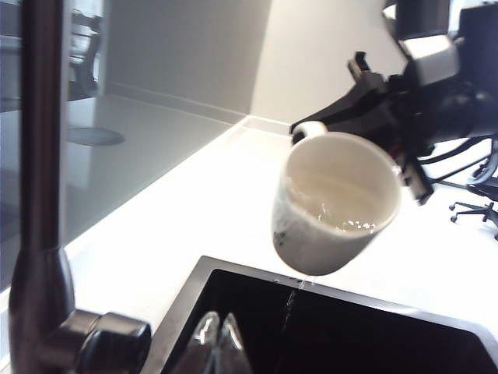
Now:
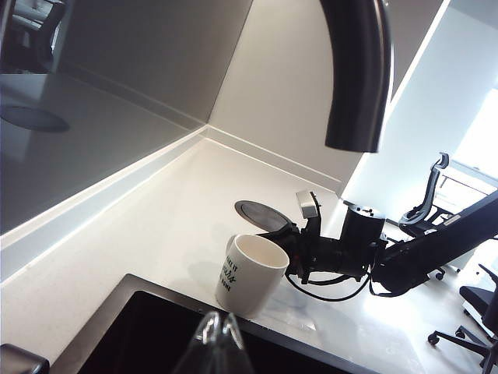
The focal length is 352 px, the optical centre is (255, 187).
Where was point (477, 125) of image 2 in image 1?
out of view
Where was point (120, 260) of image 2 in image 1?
[193, 245]
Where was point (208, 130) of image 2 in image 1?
[250, 121]
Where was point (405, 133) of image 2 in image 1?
hidden
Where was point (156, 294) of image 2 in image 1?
[231, 270]
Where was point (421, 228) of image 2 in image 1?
[491, 186]
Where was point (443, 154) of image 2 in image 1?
out of view
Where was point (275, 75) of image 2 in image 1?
[308, 52]
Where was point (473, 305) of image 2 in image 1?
out of view
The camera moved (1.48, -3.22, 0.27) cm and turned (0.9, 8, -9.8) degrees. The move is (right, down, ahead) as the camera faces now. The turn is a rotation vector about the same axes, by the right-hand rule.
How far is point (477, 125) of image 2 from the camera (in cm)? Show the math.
Match in image 1: out of view, so can't triangulate
Depth ≈ 366.0 cm
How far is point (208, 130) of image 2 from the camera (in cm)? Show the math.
Match in image 1: (250, 121)
Lens distortion: small
Corrected for the turn = (250, 121) rotated by (-0.9, -8, 9.8) degrees = (212, 122)
Shift in y = 122 - 130 = -8 px, too small to triangulate
Depth ≈ 133.3 cm
